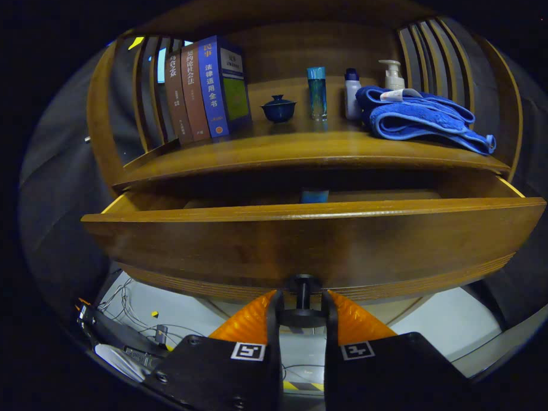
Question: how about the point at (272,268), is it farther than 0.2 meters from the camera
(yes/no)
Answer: No.

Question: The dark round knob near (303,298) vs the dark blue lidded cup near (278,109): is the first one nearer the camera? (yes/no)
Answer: Yes.

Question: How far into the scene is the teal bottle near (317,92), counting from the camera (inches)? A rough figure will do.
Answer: Approx. 14 inches.

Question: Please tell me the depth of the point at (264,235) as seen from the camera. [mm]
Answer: Approx. 105 millimeters.

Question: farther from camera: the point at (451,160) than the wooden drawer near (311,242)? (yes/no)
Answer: Yes.

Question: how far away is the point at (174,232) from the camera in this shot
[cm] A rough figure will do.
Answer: Approx. 12 centimeters.

